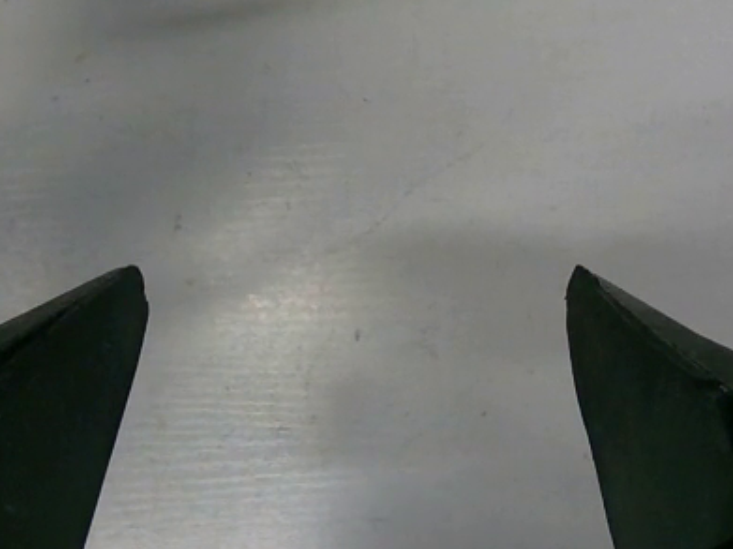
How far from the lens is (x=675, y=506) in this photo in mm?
97

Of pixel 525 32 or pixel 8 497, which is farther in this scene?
pixel 525 32

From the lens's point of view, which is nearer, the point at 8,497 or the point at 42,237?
the point at 8,497

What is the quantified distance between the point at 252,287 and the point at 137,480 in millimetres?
70

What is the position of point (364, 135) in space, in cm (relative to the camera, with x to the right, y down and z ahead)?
(-0.1, -4.7, 24.8)

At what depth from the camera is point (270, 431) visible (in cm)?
23.6

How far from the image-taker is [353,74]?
253 mm

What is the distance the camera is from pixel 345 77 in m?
0.253

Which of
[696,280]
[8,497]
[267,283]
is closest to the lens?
[8,497]

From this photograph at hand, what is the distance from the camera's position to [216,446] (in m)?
0.238

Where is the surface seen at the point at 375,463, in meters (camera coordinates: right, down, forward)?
(0.003, 0.057, 0.229)

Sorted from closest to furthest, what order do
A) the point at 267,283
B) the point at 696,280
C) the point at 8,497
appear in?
the point at 8,497, the point at 696,280, the point at 267,283

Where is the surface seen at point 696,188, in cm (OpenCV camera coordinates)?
(10.3, -2.7, 22.7)

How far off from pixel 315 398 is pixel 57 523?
0.123 meters

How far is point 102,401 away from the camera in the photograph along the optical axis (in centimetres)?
13.2

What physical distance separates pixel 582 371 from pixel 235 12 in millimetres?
191

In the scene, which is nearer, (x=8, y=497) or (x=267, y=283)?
(x=8, y=497)

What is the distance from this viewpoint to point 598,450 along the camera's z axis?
131 millimetres

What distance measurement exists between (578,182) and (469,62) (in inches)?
2.18

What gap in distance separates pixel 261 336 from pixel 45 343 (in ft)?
0.434

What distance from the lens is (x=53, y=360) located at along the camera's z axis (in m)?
0.113

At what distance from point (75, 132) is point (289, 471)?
14.3 cm

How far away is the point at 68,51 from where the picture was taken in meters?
0.274
